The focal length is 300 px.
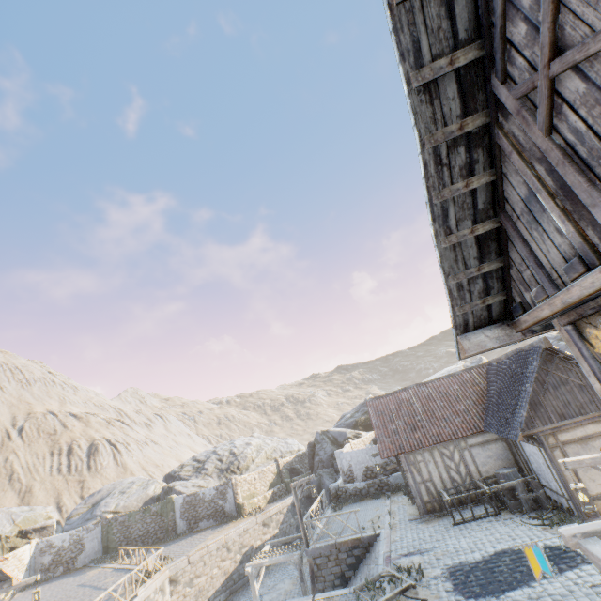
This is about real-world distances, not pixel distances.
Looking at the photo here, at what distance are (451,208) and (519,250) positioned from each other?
0.75 m

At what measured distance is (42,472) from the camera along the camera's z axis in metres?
48.4

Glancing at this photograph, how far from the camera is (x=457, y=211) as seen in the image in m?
2.98

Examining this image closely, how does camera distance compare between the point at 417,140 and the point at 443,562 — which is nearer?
the point at 417,140

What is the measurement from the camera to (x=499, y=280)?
132 inches

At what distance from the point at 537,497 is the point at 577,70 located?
53.2 ft

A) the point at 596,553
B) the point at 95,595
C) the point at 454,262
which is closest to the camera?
the point at 454,262

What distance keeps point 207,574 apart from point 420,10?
28.2 meters

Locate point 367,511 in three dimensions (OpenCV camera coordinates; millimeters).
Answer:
(4064, 12760, 18188)

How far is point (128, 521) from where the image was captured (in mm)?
27547

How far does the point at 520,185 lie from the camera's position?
258 cm

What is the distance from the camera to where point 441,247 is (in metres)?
3.14

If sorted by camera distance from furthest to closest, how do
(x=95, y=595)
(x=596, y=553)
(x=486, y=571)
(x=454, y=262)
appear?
(x=95, y=595), (x=486, y=571), (x=596, y=553), (x=454, y=262)

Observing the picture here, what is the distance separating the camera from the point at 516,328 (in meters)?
3.45

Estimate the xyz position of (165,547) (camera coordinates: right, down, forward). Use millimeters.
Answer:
(-10875, 19893, 24250)

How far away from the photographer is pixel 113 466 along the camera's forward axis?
173ft

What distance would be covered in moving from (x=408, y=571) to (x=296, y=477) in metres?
24.2

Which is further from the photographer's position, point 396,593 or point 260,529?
point 260,529

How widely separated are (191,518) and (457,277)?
109 ft

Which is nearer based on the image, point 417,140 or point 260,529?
point 417,140

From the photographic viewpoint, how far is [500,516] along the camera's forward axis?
12594 mm

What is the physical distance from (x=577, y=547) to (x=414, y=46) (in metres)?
7.20

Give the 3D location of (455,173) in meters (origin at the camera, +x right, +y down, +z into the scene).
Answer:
(1.45, -1.19, 2.81)
